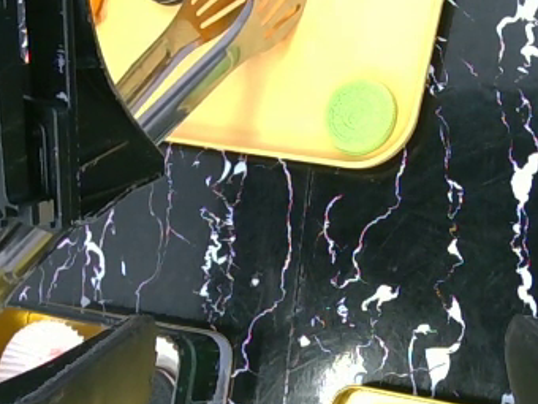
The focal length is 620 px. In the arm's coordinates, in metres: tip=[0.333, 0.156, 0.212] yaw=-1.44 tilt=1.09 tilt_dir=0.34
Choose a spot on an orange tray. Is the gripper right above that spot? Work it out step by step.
Orange tray: pixel (369, 26)
Spot straight below the gripper: (473, 346)
Error right in the image ≈ -0.051 m
Error up in the image ≈ 0.191 m
Image right, in the arm's axes = (cos(yaw), sin(yaw)) = (cos(-1.44), sin(-1.44)) = (0.130, -0.991)
Image up, in the arm's axes = (-sin(yaw), cos(yaw)) = (0.991, 0.130)
Move = error right * image right + error up * image up = -0.051 * (0.130, -0.991) + 0.191 * (0.991, 0.130) = (0.183, 0.075) m
New position = tip + move = (0.333, 0.156) + (0.183, 0.075) = (0.516, 0.231) m
Length of the move = sqrt(0.183^2 + 0.075^2) = 0.198 m
Lined up (within 0.02 m)? 0.198 >= 0.02, so no
